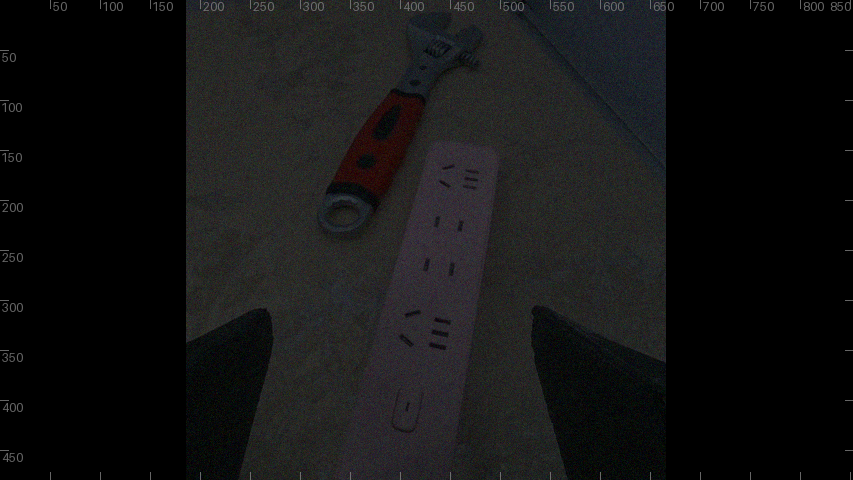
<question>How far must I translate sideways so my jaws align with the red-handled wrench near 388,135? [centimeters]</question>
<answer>left 1.0</answer>
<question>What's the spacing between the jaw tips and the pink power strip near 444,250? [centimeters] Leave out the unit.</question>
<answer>8.4</answer>
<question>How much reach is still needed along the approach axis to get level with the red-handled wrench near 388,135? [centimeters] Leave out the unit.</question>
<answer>17.1</answer>
